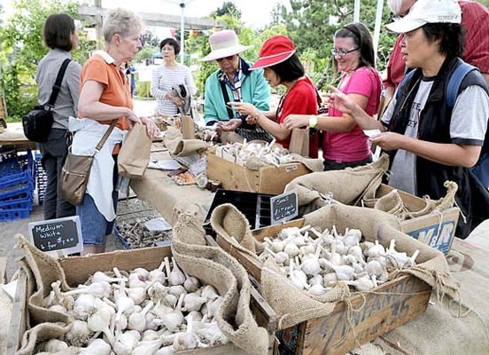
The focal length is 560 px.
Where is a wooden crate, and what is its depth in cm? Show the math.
Location: (252, 177)
Opposite edges: (206, 172), (310, 171)
Apparent size = sqrt((310 - 206)^2 + (172 - 171)^2) = 104 px
Actual size ≈ 37.6 cm
Depth = focal length * actual size / apparent size = 560 * 37.6 / 104 = 202.5 cm
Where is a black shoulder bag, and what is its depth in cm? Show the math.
Location: (43, 112)
Opposite edges: (31, 140), (68, 58)
Apparent size = sqrt((68 - 31)^2 + (140 - 58)^2) = 90 px
Actual size ≈ 43.1 cm
Depth = focal length * actual size / apparent size = 560 * 43.1 / 90 = 268.2 cm
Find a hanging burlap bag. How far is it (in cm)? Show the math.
Location: (340, 184)
Opposite edges: (285, 190), (385, 173)
Apparent size = sqrt((385 - 285)^2 + (190 - 173)^2) = 101 px
Actual size ≈ 33.6 cm
Depth = focal length * actual size / apparent size = 560 * 33.6 / 101 = 186.3 cm
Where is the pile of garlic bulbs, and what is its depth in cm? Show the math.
Location: (333, 259)
Opposite edges: (260, 254), (413, 264)
Apparent size = sqrt((413 - 260)^2 + (264 - 254)^2) = 153 px
Actual size ≈ 40.0 cm
Depth = focal length * actual size / apparent size = 560 * 40.0 / 153 = 146.4 cm
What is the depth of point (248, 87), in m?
2.789
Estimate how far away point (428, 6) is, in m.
1.700
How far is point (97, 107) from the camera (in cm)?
204.2
